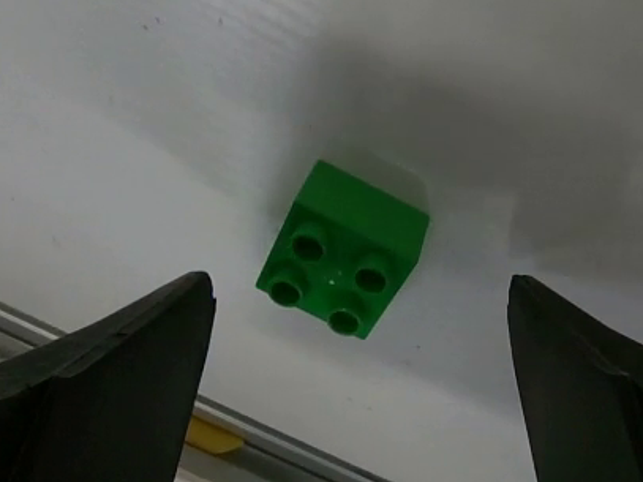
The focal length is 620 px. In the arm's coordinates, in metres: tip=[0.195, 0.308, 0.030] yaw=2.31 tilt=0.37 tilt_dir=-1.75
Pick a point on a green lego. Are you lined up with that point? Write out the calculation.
Green lego: pixel (345, 253)
Going straight down, the gripper lands at: (357, 288)
Error right in the image ≈ -0.003 m
Error up in the image ≈ 0.010 m
Image right, in the arm's axes = (cos(yaw), sin(yaw)) = (cos(2.31), sin(2.31)) = (-0.674, 0.739)
Image up, in the arm's axes = (-sin(yaw), cos(yaw)) = (-0.739, -0.674)
Move = error right * image right + error up * image up = -0.003 * (-0.674, 0.739) + 0.010 * (-0.739, -0.674) = (-0.005, -0.009) m
New position = tip + move = (0.195, 0.308) + (-0.005, -0.009) = (0.190, 0.299) m
Distance to move = sqrt((-0.005)^2 + (-0.009)^2) = 0.010 m
Lined up (within 0.02 m)? 0.010 < 0.02, so yes
